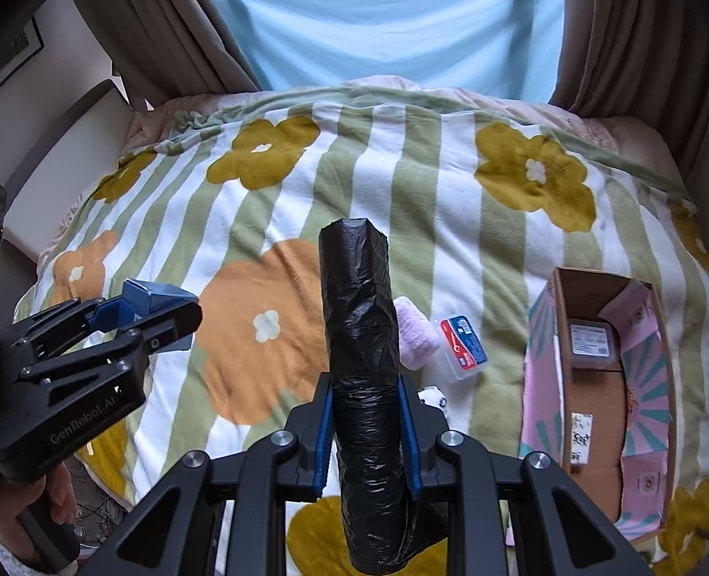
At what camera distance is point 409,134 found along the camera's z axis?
528 millimetres

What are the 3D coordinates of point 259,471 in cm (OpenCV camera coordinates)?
(-2.4, 4.5, 5.9)

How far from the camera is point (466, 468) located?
0.057m

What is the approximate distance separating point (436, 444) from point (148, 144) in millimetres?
1145

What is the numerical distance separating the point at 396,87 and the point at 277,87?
58.7 centimetres

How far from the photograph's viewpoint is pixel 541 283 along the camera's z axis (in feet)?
1.192

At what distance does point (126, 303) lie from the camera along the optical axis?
13.1cm

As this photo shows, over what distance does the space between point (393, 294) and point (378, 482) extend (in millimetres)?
309

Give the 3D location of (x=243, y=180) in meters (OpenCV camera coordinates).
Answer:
(-0.221, -0.217, 0.528)

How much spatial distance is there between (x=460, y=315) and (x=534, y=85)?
893 mm

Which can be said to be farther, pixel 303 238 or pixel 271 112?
pixel 271 112

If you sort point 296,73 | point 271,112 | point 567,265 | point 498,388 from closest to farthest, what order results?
point 498,388 < point 567,265 < point 271,112 < point 296,73

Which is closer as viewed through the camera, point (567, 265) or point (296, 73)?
point (567, 265)

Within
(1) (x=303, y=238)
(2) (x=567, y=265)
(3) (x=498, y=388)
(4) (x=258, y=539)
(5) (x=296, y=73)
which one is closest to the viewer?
(4) (x=258, y=539)

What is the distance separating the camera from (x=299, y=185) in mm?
496

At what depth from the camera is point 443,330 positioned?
32.8 centimetres

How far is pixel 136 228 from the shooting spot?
1.756 ft

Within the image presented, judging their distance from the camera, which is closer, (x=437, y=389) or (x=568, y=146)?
(x=437, y=389)

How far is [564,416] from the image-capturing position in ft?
0.640

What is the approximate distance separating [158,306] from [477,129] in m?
0.602

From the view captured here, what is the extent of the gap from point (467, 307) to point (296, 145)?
1.548 ft

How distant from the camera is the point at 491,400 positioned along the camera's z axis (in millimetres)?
306

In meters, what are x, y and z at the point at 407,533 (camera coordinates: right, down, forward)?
(0.019, 0.089, 0.077)
